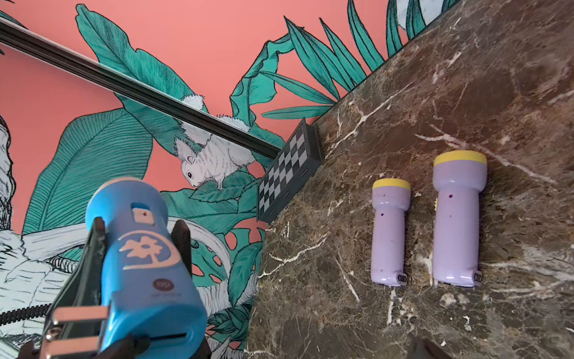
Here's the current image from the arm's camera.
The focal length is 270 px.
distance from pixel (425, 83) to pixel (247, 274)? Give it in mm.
576 mm

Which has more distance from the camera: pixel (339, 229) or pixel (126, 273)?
Pixel (339, 229)

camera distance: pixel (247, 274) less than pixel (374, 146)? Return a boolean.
False

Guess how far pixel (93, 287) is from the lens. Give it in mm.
106 mm

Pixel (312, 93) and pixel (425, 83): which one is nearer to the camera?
Pixel (425, 83)

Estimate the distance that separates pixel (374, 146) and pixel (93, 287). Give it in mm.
424 mm

